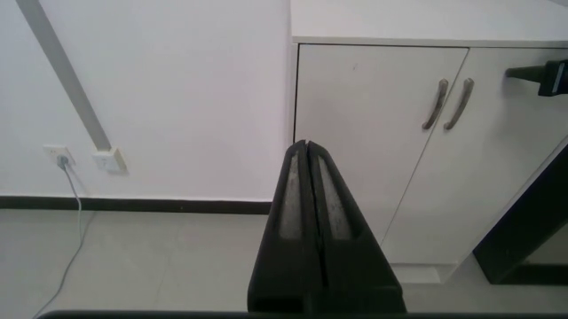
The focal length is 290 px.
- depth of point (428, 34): 0.42 metres
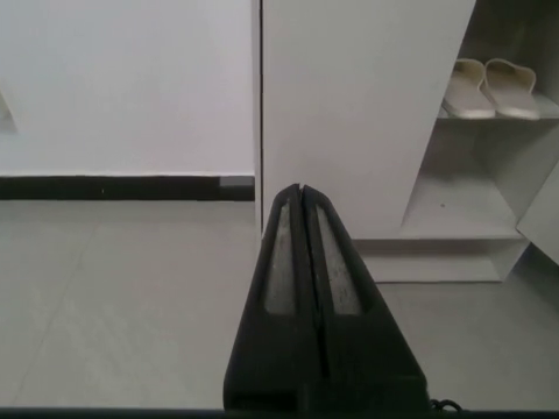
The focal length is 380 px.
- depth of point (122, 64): 0.75 metres
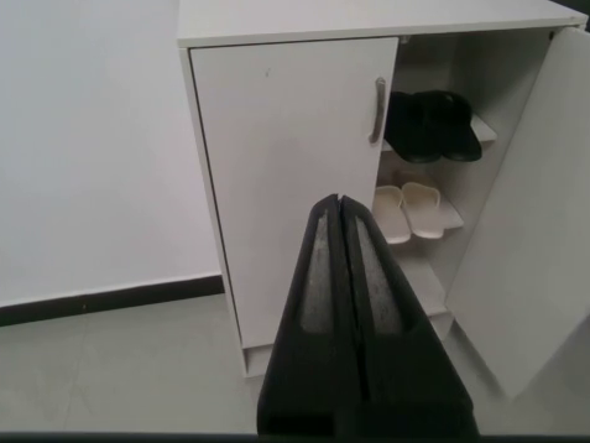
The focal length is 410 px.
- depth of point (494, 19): 0.49 metres
